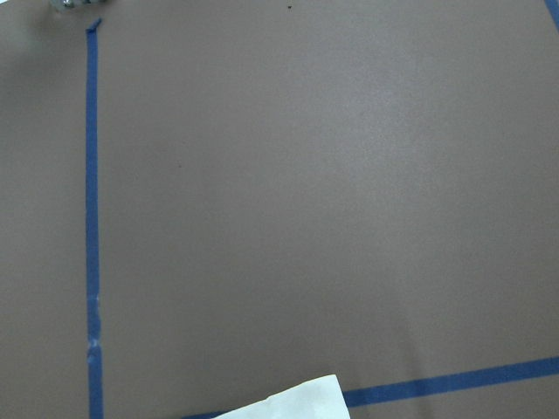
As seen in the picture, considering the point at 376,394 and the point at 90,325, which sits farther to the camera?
the point at 90,325

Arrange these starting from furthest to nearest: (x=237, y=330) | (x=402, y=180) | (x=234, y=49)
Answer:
(x=234, y=49) > (x=402, y=180) > (x=237, y=330)

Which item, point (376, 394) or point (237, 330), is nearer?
point (376, 394)

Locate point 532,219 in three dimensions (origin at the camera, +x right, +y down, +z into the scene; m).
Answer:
(0.176, 0.008, 0.282)

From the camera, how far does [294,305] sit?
0.280 meters

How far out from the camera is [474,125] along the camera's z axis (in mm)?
309

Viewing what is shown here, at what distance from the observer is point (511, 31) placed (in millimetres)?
332

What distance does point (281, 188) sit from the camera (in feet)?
1.015

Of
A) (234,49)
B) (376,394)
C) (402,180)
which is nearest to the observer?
(376,394)

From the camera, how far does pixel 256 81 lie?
343 millimetres

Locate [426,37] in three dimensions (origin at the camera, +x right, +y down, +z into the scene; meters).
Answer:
(0.123, -0.144, 0.339)

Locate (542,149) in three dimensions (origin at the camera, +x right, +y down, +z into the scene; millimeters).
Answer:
(193, -43, 297)

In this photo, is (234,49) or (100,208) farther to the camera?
(234,49)

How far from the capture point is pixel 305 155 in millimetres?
316

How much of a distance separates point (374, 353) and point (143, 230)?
0.189 meters

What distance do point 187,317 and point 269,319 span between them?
0.058 meters

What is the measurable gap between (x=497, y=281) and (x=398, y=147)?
117 mm

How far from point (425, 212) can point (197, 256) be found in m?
0.169

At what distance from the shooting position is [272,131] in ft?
1.069

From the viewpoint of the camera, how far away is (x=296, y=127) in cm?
32.5

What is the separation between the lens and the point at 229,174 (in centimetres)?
31.8

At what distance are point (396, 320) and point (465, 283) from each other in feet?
0.176

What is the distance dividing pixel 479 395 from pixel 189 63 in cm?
33.5
